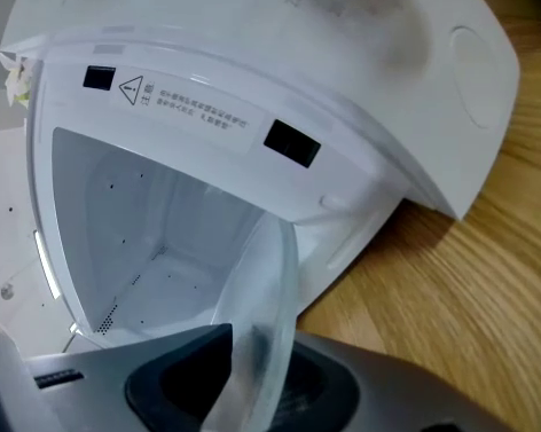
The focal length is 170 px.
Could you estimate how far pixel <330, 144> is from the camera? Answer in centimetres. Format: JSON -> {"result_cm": 7.3}
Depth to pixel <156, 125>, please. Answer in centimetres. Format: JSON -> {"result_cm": 6.5}
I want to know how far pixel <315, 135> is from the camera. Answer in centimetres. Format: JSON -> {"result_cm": 7.2}
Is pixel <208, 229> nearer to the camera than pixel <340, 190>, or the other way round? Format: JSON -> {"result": "pixel <340, 190>"}
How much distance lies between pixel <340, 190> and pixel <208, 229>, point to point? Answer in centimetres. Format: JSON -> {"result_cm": 32.5}
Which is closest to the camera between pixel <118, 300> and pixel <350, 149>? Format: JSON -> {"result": "pixel <350, 149>"}
